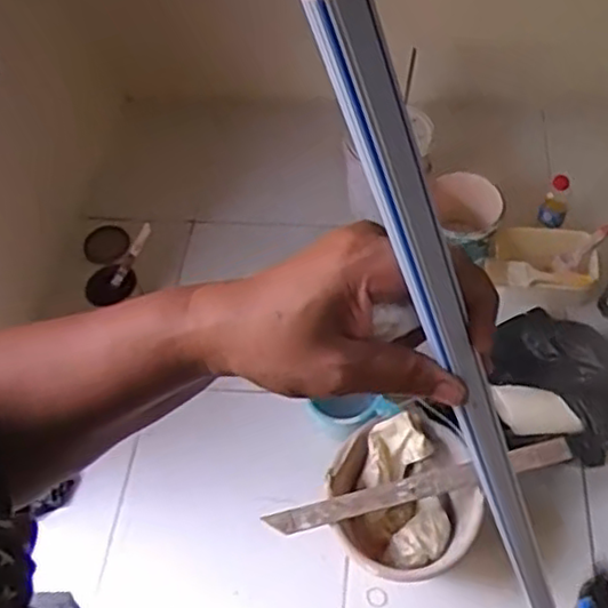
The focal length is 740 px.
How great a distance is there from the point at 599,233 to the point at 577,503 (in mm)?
500

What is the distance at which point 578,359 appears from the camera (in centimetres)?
120.0

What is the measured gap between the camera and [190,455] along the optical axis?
129.4 centimetres

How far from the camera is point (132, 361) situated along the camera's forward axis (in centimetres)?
35.2

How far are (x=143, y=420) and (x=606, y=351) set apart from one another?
97.9 centimetres

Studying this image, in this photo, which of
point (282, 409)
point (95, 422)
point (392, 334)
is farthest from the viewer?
point (282, 409)

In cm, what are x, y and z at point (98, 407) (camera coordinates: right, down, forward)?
(-9.5, 4.8, 36.2)

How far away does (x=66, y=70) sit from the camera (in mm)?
1555

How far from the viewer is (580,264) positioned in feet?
4.487

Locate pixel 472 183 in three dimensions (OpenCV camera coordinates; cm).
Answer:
(31.7, -22.6, 135.8)

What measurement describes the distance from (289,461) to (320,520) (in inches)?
7.12

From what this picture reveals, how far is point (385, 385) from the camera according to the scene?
0.325 meters

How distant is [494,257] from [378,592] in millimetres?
625

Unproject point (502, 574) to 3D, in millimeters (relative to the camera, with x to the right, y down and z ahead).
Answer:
(300, 405, 1130)

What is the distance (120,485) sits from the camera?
1.299m

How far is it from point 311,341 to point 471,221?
1096 mm

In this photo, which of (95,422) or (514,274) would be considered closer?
(95,422)

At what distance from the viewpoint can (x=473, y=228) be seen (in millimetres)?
1354

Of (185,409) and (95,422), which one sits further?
(185,409)

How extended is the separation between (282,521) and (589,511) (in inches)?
20.10

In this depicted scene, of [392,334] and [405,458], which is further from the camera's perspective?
[405,458]

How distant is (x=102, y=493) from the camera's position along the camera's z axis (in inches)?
51.12

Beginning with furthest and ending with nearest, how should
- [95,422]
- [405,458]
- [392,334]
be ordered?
[405,458] → [95,422] → [392,334]
